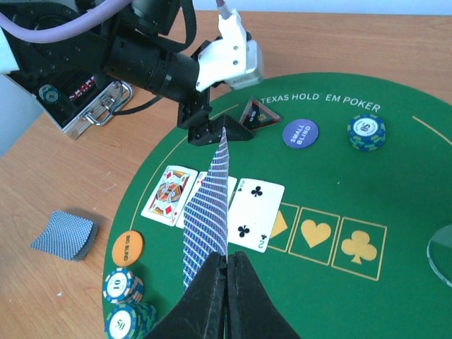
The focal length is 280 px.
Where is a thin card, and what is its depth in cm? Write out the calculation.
Location: (164, 206)
Opposite edges: (157, 220), (184, 168)
Apparent size = √((184 - 157)² + (220 - 168)²) = 59 px
Actual size ≈ 8.4 cm
Distance from the camera = focal length · actual size / apparent size = 280 · 8.4 / 59 = 39.9 cm
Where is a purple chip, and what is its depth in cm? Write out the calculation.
Location: (300, 133)
Opposite edges: (283, 133), (318, 133)
Apparent size = 318 - 283 = 35 px
Actual size ≈ 4.5 cm
Distance from the camera = focal length · actual size / apparent size = 280 · 4.5 / 35 = 36.0 cm
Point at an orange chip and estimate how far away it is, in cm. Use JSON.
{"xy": [128, 247], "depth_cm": 37.4}
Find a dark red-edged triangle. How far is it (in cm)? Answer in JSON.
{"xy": [258, 116], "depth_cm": 40.4}
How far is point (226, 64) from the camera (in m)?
0.293
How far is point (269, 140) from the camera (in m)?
0.385
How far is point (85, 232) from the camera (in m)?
0.396
